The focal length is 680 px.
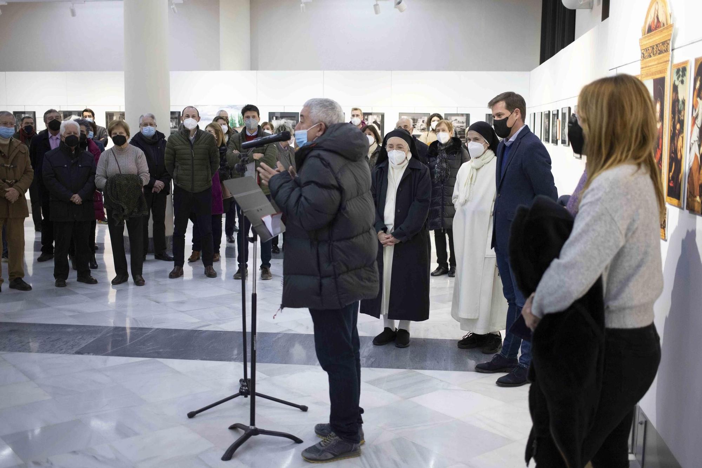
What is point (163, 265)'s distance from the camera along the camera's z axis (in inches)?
368

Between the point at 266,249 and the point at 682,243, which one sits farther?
the point at 266,249

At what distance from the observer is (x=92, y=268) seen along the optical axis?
902 cm

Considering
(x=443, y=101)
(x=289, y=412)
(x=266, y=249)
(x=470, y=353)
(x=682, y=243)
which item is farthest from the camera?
(x=443, y=101)

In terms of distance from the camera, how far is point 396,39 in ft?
57.4

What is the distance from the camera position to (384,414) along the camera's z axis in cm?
430

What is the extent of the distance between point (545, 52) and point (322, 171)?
14.2 meters

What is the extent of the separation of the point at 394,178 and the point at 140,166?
3.95m

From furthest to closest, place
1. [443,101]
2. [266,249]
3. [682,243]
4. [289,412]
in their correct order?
[443,101], [266,249], [289,412], [682,243]

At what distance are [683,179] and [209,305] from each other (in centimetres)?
517

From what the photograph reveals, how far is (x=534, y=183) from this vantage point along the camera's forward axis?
15.0 ft

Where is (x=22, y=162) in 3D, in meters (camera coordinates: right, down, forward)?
(-3.71, -0.80, 7.66)

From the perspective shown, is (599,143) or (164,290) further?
(164,290)

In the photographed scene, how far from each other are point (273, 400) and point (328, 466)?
2.76 ft

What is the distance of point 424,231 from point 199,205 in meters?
3.92

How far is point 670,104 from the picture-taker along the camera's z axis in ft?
10.6

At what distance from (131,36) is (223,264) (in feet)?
11.8

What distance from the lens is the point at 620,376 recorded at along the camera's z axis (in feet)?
7.69

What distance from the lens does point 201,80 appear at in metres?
15.7

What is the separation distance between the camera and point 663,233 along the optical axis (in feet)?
11.0

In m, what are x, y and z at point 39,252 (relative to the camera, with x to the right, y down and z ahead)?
(-4.75, 0.28, 10.34)

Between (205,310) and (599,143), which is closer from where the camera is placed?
(599,143)

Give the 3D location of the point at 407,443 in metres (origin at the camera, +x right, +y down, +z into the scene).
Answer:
(0.32, 1.20, 3.89)
